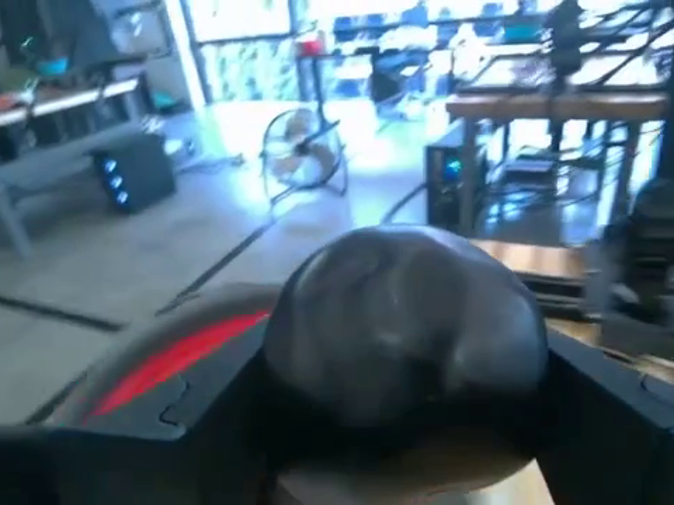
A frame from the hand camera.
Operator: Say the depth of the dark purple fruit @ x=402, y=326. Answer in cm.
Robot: 7.2
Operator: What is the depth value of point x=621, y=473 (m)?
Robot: 0.063
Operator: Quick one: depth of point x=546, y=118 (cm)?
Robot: 159.3
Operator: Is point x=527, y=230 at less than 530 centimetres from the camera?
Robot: Yes.
